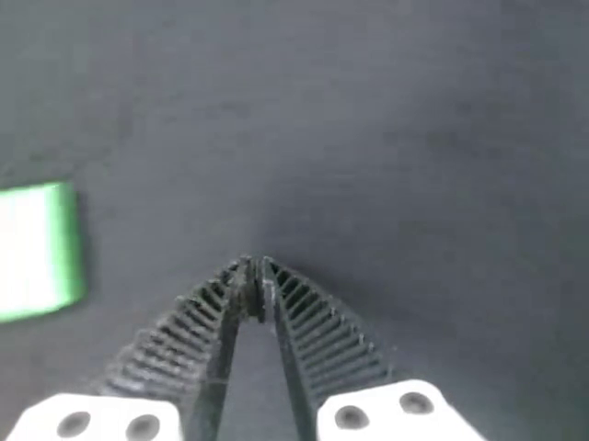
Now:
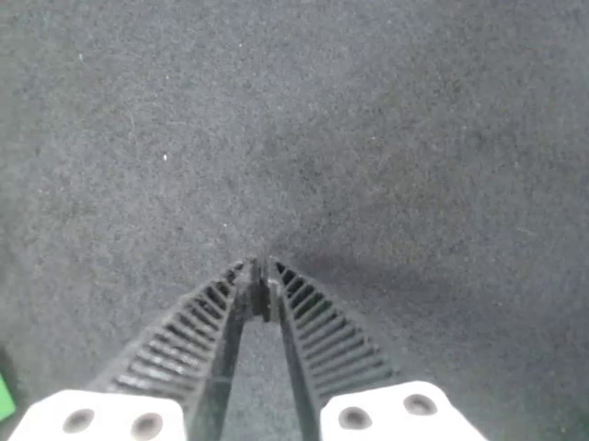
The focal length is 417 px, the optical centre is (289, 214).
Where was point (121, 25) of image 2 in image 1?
out of view
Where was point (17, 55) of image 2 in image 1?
out of view
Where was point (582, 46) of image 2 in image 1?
out of view
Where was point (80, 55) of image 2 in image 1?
out of view
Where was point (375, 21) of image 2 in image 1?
out of view
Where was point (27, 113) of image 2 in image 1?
out of view
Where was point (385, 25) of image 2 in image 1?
out of view
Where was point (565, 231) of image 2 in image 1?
out of view
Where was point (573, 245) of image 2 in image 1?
out of view
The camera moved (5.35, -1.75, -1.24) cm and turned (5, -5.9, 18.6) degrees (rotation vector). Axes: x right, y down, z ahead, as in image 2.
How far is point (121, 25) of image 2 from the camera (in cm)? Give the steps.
Match in image 1: out of view, so can't triangulate
Estimated depth: about 14.4 cm
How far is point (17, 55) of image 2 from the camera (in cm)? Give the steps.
Match in image 1: out of view, so can't triangulate
Estimated depth: about 15.1 cm
